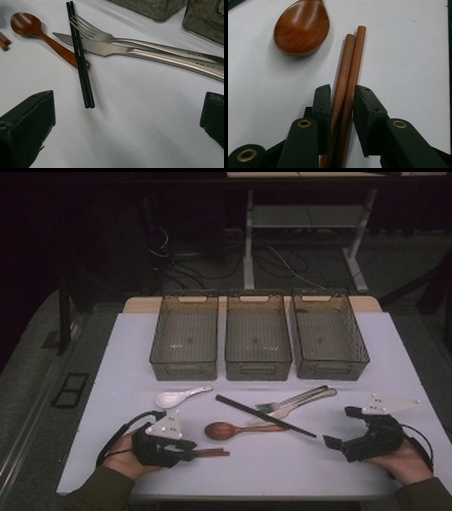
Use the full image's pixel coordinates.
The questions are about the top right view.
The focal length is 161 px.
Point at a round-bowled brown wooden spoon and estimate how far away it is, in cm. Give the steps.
Pixel: (301, 26)
Opposite edges: (274, 27), (328, 27)
Size in the image = 328 - 274 = 54 px
Actual size: about 4.2 cm
Depth = focal length * actual size / size in the image = 161 * 4.2 / 54 = 12.5 cm
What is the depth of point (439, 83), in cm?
12.9
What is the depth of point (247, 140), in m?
0.104
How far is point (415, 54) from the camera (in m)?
0.139
